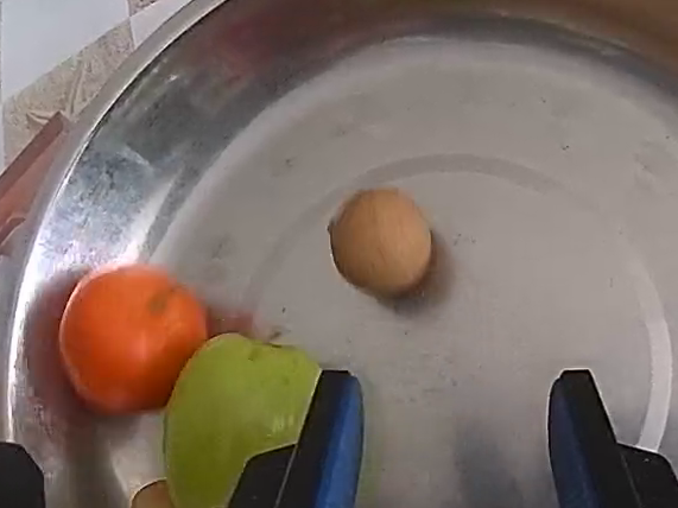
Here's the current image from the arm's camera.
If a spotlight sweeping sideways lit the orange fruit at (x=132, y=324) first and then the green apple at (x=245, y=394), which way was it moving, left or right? right
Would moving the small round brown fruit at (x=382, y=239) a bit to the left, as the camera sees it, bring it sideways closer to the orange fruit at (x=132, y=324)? yes
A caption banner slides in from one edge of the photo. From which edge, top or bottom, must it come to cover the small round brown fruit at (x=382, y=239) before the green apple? top
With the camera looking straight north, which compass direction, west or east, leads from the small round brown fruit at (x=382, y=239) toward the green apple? west
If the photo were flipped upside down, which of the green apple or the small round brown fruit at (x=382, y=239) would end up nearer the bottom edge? the small round brown fruit
